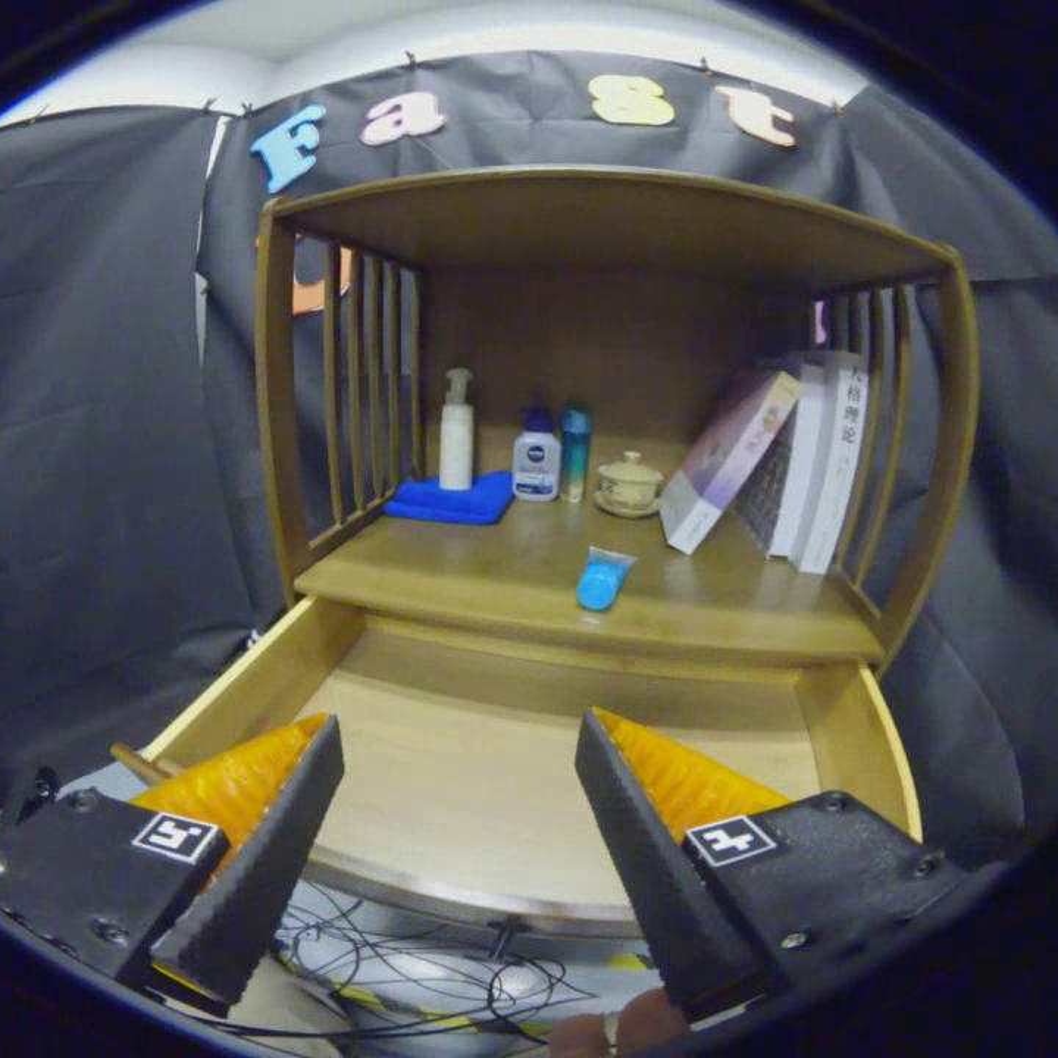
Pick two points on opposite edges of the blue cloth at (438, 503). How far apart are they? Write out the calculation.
Physical size ≈ 15.7 cm
Edge pixels: (385, 510), (509, 496)
Size in the image = √((509 − 385)² + (510 − 496)²) = 125 px
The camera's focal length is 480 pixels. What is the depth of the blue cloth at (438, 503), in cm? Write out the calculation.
Distance from the camera = focal length × physical size ÷ size in the image = 480 × 15.7 ÷ 125 = 60.3 cm
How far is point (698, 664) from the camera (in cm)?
44.9
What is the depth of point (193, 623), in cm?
107.6
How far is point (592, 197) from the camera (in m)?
0.27
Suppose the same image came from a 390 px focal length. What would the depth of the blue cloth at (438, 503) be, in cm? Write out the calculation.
Distance from the camera = focal length × physical size ÷ size in the image = 390 × 15.7 ÷ 125 = 49.0 cm
